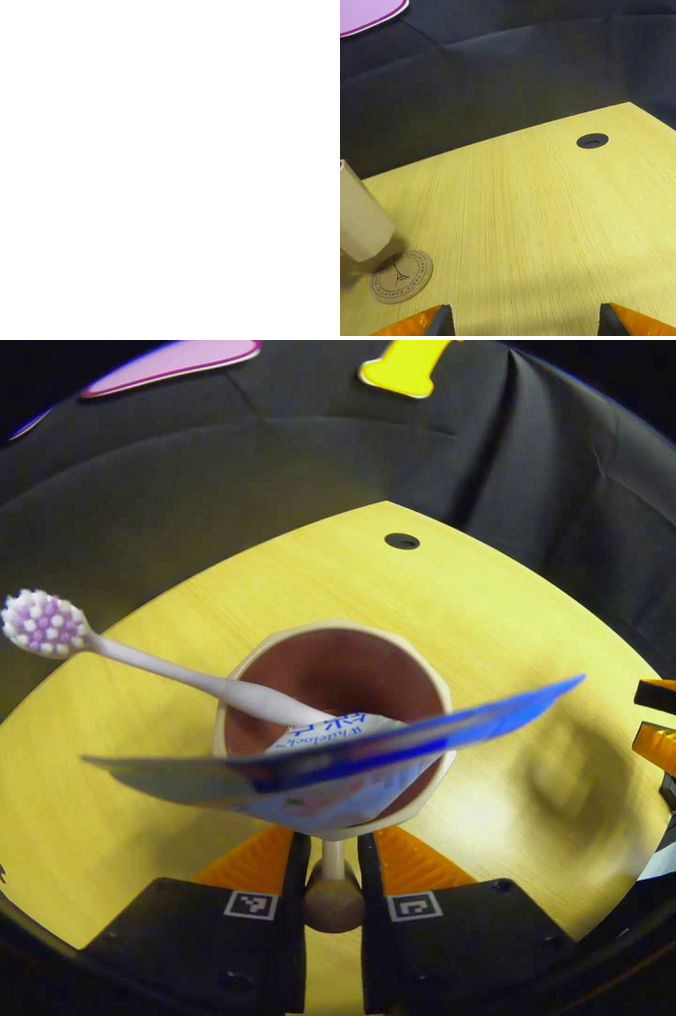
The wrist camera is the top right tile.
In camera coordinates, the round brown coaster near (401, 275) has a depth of 30 cm.
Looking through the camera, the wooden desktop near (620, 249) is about 25 cm away.
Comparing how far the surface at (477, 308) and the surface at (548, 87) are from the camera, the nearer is the surface at (477, 308).
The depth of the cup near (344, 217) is 24 cm.
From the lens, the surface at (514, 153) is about 49 cm away.
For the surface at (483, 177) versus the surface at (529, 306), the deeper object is the surface at (483, 177).
